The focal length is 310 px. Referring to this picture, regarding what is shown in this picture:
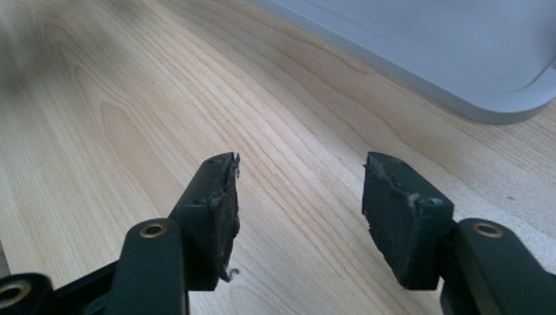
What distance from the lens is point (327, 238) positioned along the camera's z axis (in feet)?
0.476

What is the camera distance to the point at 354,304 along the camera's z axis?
13.3cm

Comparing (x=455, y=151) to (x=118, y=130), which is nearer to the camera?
(x=455, y=151)

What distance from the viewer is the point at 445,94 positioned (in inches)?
5.44

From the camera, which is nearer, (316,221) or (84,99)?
(316,221)

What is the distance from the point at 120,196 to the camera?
0.653 ft

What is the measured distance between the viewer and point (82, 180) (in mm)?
216

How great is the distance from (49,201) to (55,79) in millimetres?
115

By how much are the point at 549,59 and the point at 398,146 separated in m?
0.068

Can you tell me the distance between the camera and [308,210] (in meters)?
0.153

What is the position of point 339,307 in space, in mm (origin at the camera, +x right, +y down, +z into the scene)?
(27, 66, 135)

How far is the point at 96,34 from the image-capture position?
26.6cm

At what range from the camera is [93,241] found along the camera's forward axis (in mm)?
196

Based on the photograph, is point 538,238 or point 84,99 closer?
point 538,238

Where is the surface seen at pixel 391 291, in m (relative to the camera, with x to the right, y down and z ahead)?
(0.048, 0.057, 0.129)

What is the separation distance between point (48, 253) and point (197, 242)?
19.7cm

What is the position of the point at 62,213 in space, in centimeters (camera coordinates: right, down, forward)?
(-15.3, 3.9, 21.4)

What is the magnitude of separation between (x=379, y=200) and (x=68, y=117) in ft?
0.841

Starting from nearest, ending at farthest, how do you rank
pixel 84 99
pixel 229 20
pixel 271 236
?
1. pixel 271 236
2. pixel 229 20
3. pixel 84 99

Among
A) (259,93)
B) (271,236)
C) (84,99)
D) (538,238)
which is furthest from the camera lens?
(84,99)

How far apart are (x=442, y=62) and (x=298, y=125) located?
76 millimetres

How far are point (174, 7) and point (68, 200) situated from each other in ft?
0.541

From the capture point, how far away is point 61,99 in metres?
0.255
